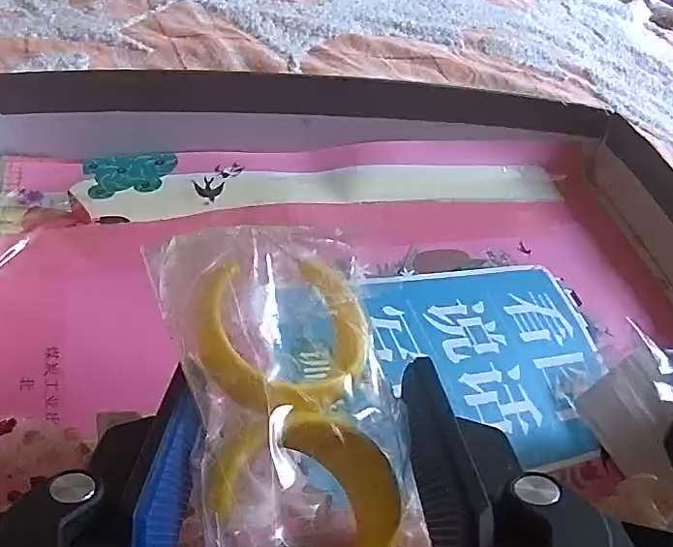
Is it the case that the spot at column 596, row 127 lies farther from the camera than the spot at column 305, row 495?
A. No B. Yes
B

Say which is more distant from the camera: the spot at column 306, row 171 or the spot at column 589, row 20.
A. the spot at column 306, row 171 B. the spot at column 589, row 20
B

In this picture, how far from the camera is the spot at column 109, row 15?
A. 30 cm B. 62 cm C. 15 cm
A

